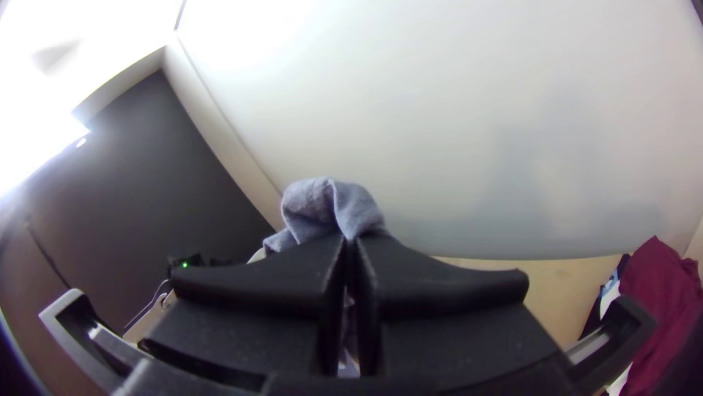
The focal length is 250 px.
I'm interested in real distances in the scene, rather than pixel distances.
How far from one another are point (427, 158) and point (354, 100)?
0.247 meters

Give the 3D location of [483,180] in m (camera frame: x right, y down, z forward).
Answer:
(0.336, 0.030, 0.581)

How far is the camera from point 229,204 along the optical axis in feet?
5.453

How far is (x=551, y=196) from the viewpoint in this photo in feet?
1.575

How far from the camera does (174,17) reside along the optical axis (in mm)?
847

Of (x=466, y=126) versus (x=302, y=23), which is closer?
(x=466, y=126)

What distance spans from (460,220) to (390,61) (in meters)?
0.501

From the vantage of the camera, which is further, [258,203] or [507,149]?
[258,203]

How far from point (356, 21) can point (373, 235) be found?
1.776 ft

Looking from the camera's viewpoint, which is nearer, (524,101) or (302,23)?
(524,101)

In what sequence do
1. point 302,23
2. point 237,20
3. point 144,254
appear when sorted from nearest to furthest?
point 302,23, point 237,20, point 144,254

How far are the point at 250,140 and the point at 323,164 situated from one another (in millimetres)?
461

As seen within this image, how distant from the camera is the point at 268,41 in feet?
2.230

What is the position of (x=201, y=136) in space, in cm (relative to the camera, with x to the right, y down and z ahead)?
(-108.0, -22.5, 155.8)

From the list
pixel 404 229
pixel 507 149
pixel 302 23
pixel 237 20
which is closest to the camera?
pixel 507 149

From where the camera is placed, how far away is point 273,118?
0.922 m

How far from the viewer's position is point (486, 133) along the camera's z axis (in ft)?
1.647

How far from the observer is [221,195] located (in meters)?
1.629

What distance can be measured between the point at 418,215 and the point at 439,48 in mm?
537

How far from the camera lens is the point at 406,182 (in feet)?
2.442

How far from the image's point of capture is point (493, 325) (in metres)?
0.033

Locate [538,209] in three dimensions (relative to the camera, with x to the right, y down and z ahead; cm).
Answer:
(48.9, 10.8, 52.2)

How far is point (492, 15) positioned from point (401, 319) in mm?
490
